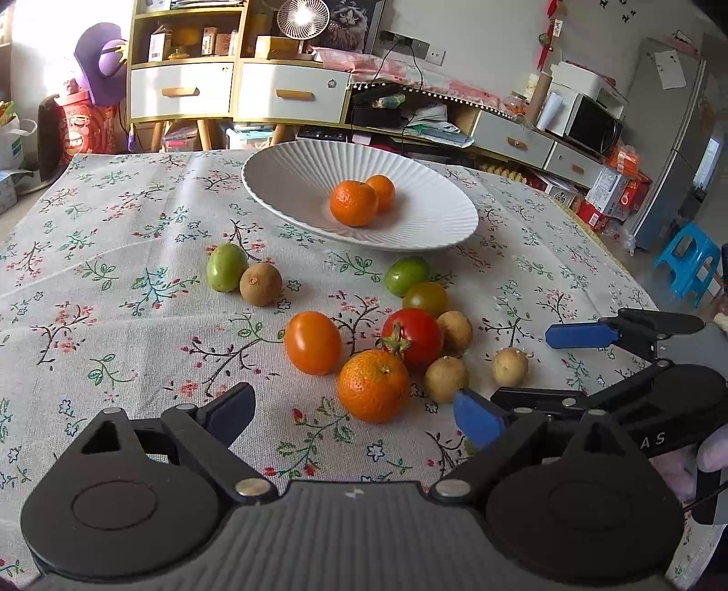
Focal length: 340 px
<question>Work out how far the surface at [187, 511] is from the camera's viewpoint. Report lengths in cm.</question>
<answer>4.9</answer>
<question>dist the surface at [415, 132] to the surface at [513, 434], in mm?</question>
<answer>1263</answer>
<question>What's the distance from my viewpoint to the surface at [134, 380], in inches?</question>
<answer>5.9</answer>
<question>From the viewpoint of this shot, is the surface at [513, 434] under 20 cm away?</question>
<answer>yes</answer>
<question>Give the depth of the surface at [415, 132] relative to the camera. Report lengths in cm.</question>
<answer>111.5</answer>
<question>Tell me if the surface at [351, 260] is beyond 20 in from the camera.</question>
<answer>no</answer>
